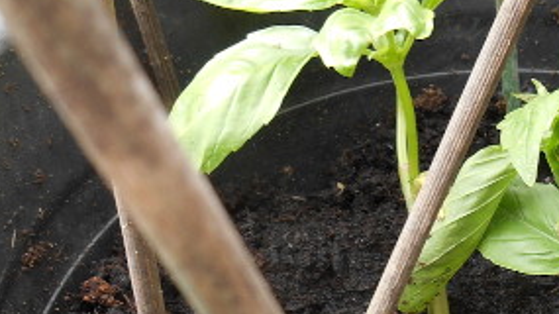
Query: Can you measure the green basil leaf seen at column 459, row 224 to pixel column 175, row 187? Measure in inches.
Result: ~9.5in.
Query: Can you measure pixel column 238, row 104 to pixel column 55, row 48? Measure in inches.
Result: ~8.3in.
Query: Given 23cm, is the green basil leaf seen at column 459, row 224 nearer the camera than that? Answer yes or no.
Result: No.
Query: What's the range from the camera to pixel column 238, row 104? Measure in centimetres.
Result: ~44.3cm.
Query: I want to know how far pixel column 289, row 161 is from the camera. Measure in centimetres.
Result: ~56.7cm.
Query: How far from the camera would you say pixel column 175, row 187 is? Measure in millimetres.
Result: ~245mm.
